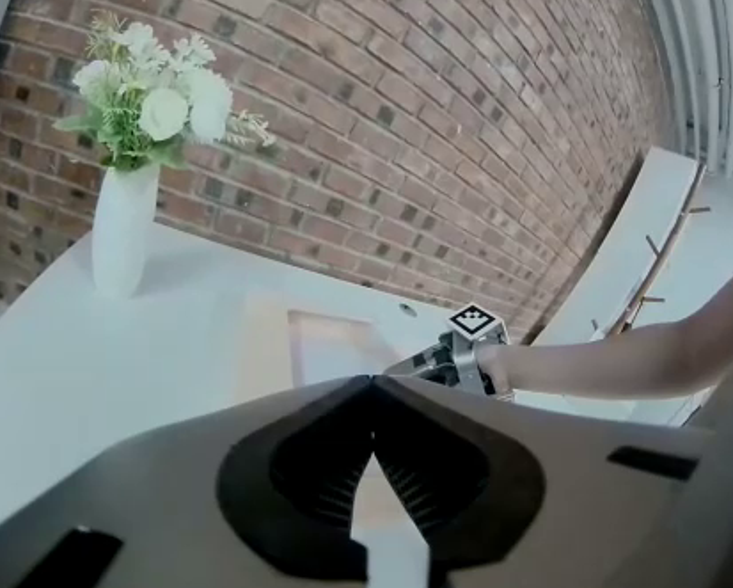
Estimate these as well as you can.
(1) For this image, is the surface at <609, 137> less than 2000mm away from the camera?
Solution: yep
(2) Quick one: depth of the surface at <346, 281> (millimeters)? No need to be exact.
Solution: Depth: 731mm.
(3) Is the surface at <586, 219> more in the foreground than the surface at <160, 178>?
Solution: nope
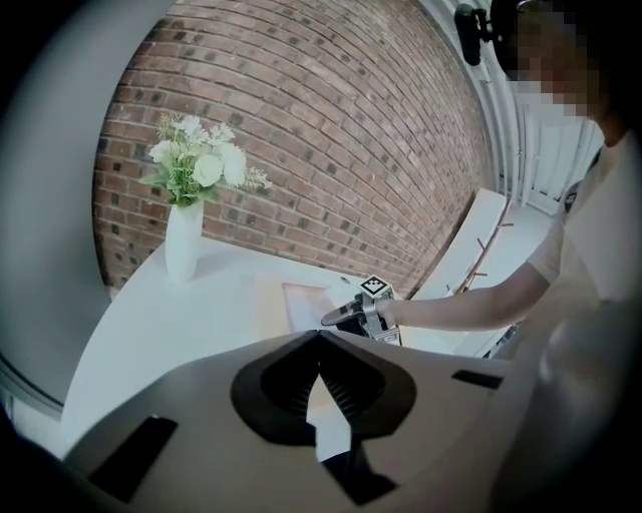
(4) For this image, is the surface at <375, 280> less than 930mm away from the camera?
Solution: yep
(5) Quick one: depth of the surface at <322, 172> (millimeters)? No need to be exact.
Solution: Depth: 524mm.
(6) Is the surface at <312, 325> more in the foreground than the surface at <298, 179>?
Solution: yep
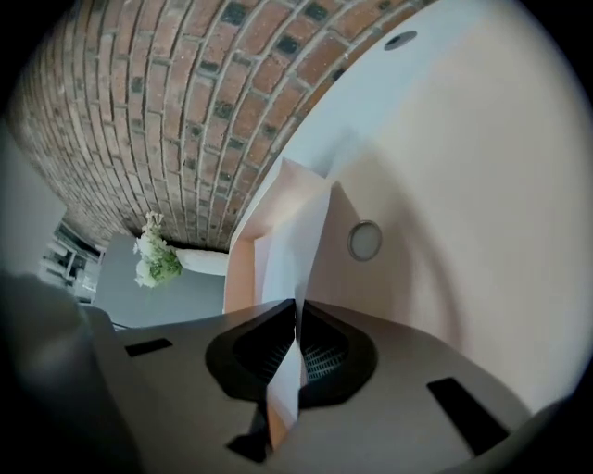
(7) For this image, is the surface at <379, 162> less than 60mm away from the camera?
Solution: nope
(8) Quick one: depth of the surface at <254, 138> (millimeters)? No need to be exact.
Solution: Depth: 303mm.
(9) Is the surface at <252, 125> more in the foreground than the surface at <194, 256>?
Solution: yep
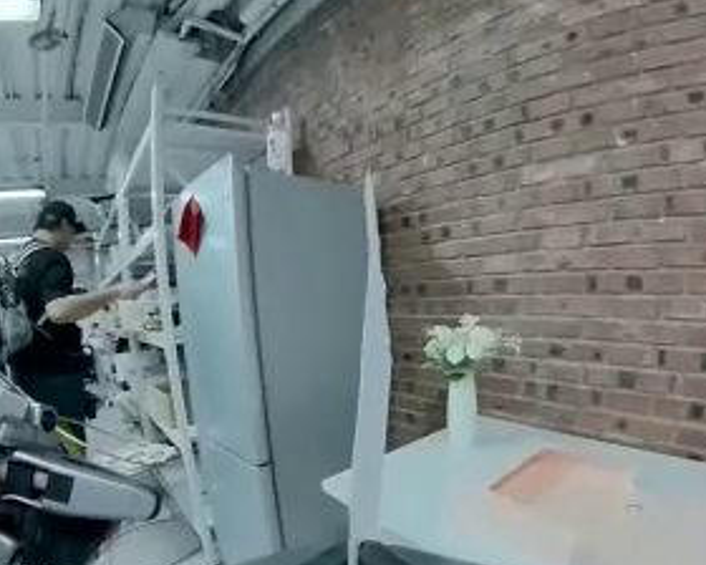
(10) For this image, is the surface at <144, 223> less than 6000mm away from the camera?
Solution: yep
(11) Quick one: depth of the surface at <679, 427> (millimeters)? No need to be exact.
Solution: Depth: 683mm.
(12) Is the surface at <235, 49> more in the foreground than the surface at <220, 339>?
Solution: nope
